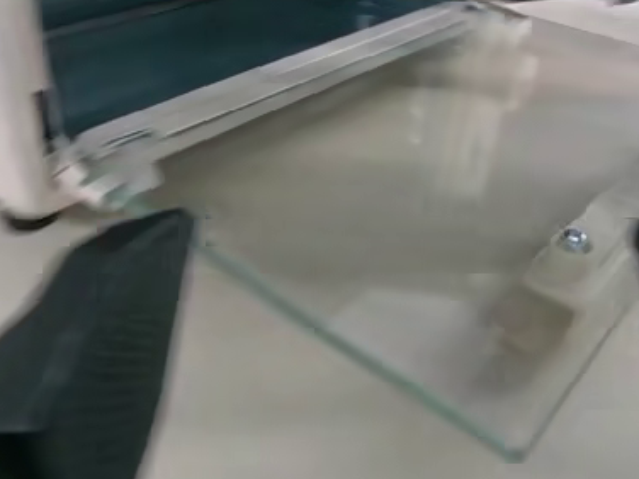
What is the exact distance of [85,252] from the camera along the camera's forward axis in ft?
0.266

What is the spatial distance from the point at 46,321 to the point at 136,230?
22 millimetres

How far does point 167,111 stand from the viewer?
231 mm

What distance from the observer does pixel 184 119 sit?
0.760 feet

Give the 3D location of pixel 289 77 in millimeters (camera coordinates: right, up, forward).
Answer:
(-11, 63, 258)

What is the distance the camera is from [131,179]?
0.734ft

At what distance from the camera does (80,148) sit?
0.217m

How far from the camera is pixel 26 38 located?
0.202 meters

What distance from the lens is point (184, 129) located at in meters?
0.232

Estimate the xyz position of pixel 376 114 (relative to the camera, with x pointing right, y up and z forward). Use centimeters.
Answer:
(2.8, 6.2, 33.0)

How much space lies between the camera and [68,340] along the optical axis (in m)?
0.066

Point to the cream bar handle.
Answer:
[600,245]
